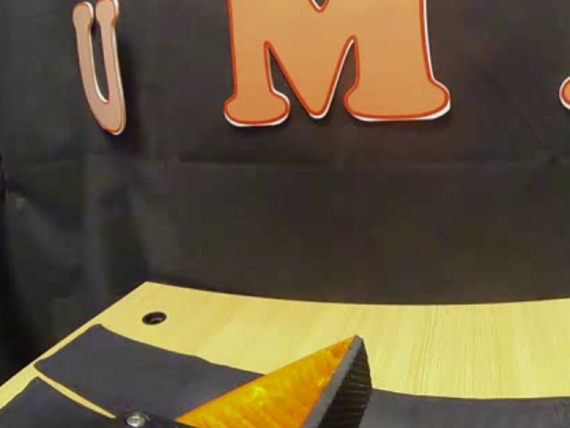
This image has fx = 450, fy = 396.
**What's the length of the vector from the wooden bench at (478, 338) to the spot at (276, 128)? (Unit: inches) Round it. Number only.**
18

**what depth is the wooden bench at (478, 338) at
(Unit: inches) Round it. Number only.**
22

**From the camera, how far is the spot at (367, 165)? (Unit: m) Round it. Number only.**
0.61

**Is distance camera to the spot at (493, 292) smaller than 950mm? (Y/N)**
Y

